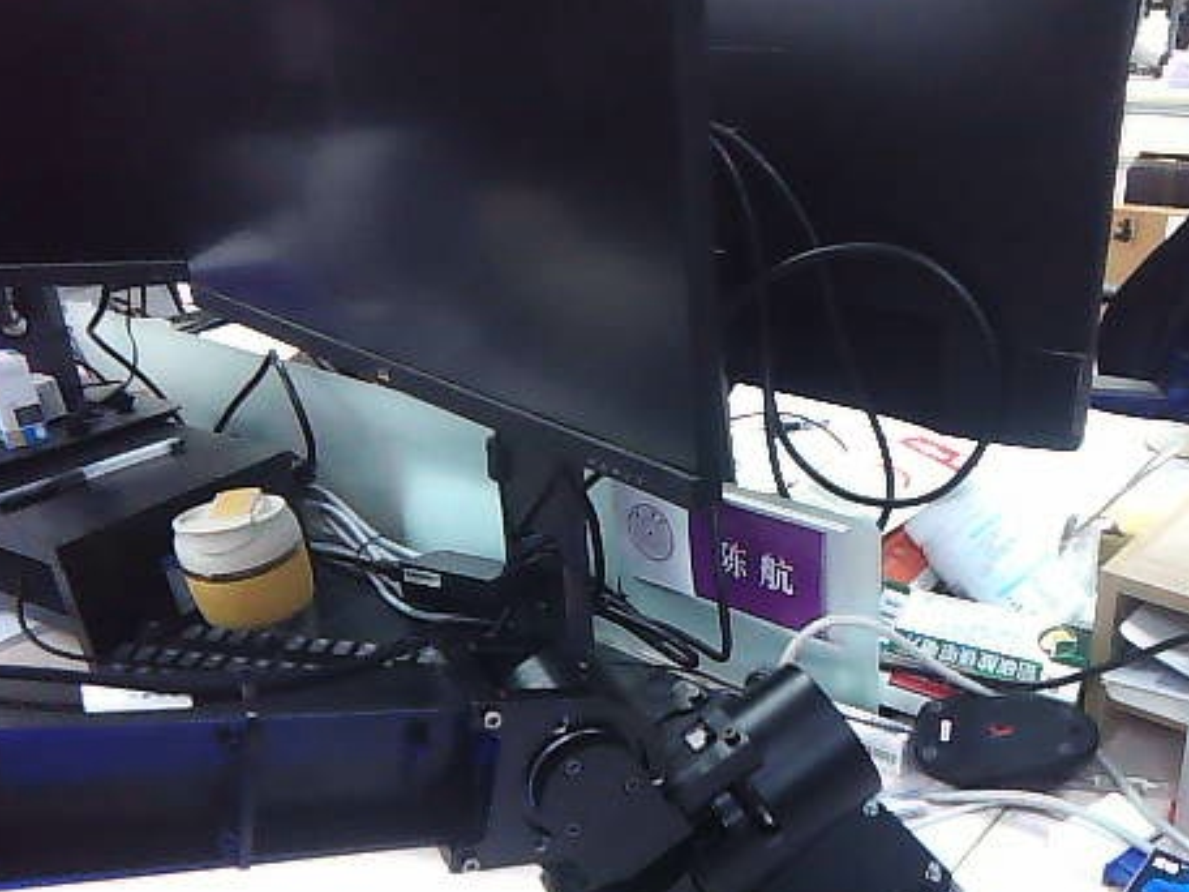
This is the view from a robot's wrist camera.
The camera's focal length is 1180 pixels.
Query: how long the mouse @ (1020,739) in real life
Use inches. No need to be exact.
Result: 4
Query: How far does the mouse @ (1020,739) lie from the point of view of this shot (inches)? No need to be exact.
Result: 29
